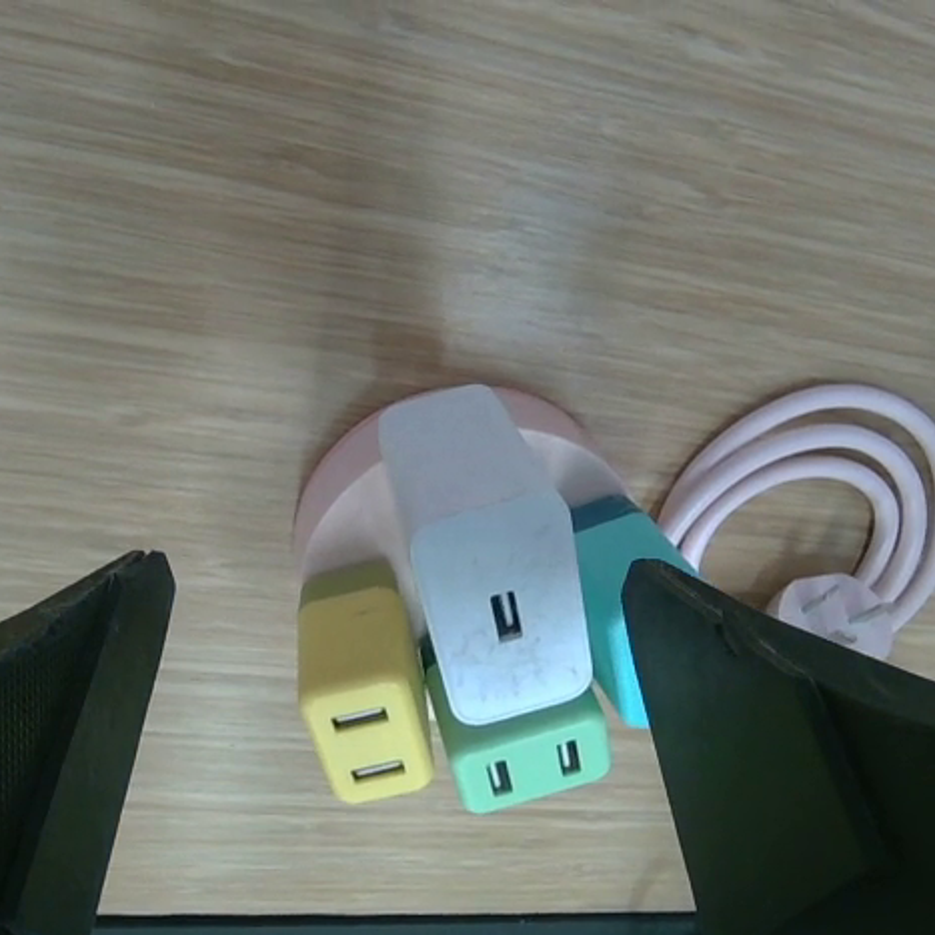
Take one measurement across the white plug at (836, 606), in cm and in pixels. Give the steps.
True span ≈ 3.5 cm
Edge pixels: (789, 587), (894, 630)
Span in the image = sqrt((894 - 789)^2 + (630 - 587)^2) = 113 px
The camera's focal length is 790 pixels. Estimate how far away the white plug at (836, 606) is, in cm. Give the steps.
Depth = focal length * true span / span in the image = 790 * 3.5 / 113 = 24.5 cm
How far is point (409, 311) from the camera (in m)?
0.210
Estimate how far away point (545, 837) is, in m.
0.323
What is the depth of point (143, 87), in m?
0.176
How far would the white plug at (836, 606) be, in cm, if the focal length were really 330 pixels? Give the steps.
Depth = focal length * true span / span in the image = 330 * 3.5 / 113 = 10.2 cm
